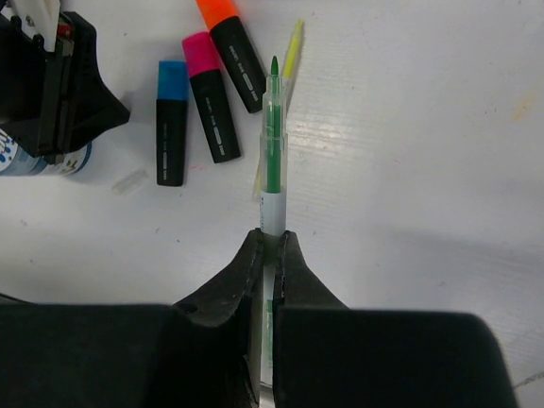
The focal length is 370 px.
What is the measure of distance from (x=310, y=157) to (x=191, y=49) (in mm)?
129

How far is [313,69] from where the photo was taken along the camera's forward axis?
0.924 ft

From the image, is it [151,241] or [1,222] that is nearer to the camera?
[151,241]

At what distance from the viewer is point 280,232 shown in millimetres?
137

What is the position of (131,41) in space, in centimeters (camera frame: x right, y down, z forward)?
(-12.6, -14.7, 33.3)

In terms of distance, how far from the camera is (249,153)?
305 millimetres

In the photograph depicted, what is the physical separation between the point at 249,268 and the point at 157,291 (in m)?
0.271

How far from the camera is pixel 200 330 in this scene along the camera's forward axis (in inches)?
1.69

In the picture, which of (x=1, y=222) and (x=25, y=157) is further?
(x=1, y=222)

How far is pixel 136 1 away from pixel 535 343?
0.418 meters

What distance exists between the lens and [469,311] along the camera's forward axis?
0.857 ft

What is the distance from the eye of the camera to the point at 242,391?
67mm

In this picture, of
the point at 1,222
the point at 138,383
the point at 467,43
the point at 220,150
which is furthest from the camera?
the point at 1,222

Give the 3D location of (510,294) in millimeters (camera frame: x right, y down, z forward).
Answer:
(167, 63, 251)

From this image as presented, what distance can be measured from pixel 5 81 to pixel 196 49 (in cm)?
13.4

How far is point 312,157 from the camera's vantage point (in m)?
0.288

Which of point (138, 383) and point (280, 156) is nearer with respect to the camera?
point (138, 383)

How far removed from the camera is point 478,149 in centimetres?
24.9

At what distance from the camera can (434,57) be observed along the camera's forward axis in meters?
0.252

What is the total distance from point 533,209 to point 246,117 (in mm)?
220

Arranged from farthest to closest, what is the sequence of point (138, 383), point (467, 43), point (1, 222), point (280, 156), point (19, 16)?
1. point (1, 222)
2. point (467, 43)
3. point (19, 16)
4. point (280, 156)
5. point (138, 383)

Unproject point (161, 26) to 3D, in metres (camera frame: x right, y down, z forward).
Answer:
(-0.096, -0.155, 0.321)

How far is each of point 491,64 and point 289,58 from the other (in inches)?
5.64
